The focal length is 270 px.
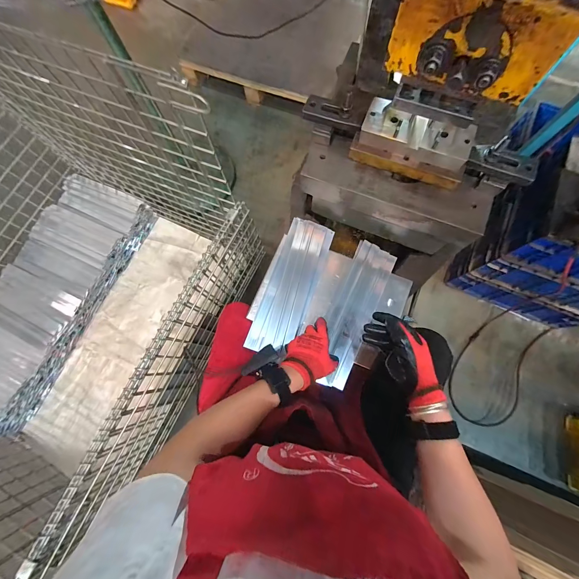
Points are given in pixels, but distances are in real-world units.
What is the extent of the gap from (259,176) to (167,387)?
96.9 cm

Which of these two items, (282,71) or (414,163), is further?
(282,71)

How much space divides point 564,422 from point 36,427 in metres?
1.91

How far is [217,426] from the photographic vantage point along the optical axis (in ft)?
1.19

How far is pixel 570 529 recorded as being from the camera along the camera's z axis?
61.4 cm

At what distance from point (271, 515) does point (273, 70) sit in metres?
1.58

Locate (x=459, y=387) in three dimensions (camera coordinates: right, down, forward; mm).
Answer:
(662, 384, 1068)

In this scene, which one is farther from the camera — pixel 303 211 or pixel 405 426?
pixel 303 211

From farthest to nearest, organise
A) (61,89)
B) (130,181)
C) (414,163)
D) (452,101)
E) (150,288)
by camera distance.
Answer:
1. (150,288)
2. (130,181)
3. (61,89)
4. (414,163)
5. (452,101)

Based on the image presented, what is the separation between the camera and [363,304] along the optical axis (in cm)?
61.6

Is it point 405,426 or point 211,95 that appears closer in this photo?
point 405,426

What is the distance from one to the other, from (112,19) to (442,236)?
6.751 feet

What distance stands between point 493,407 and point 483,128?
0.97 meters

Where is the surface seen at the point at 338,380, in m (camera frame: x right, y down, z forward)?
(0.105, 0.193, 0.584)

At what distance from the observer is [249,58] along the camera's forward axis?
1.26m

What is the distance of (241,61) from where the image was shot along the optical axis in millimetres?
1275

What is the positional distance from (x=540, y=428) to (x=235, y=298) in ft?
4.01

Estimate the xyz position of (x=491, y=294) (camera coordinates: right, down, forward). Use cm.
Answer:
(79.6, 1.9, 107.7)

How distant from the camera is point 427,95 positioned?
40.6cm

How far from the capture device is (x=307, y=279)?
0.63m

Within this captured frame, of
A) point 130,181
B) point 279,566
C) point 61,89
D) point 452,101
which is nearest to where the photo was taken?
point 279,566

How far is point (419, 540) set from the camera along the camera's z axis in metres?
0.22

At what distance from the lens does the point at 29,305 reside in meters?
1.08
